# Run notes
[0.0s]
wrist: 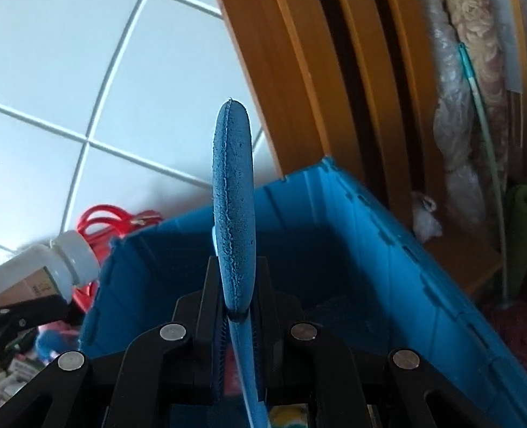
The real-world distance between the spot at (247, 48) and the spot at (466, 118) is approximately 0.674 m.
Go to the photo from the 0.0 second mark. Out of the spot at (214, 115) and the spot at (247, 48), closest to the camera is the spot at (247, 48).
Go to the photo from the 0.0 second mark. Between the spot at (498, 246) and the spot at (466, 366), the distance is 1.061 m.
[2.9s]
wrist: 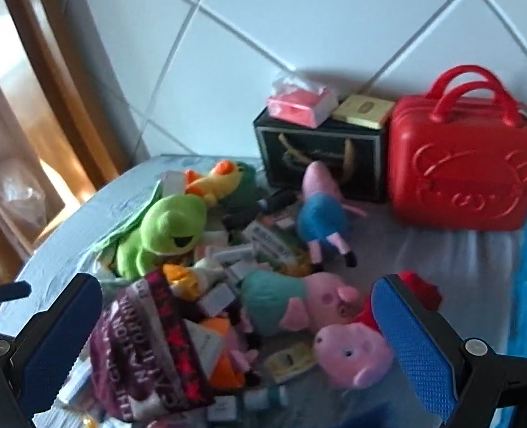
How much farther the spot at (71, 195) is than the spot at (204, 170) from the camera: 0.256 m.
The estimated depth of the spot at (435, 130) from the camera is 0.465 m.
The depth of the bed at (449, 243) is 0.570 m.
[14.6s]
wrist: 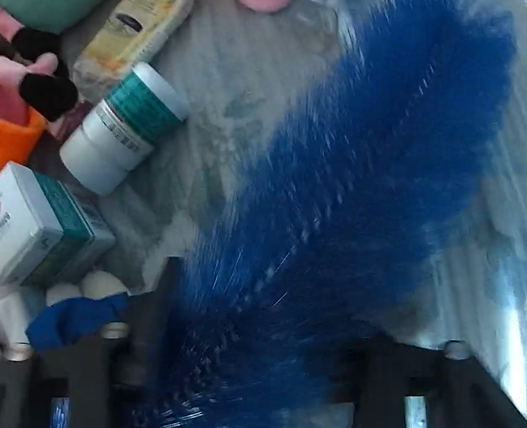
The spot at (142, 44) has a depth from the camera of 0.155 m.
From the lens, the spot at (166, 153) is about 0.151 m away.
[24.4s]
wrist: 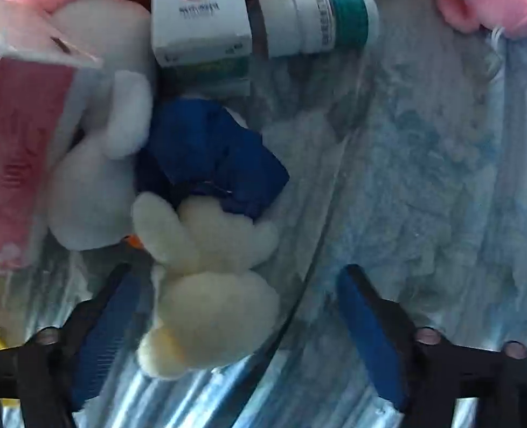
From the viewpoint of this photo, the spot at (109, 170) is 0.111 m away.
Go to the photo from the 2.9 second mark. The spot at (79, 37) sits 0.808 m from the camera.
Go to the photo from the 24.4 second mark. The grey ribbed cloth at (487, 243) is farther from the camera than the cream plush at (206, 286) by 0.036 m.
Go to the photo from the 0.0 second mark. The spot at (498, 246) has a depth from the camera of 1.019 m.
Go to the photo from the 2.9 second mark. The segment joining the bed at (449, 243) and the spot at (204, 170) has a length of 0.660 m.
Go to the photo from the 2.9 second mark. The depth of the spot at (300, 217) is 0.607 m.
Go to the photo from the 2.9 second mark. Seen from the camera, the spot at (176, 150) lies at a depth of 1.021 m.
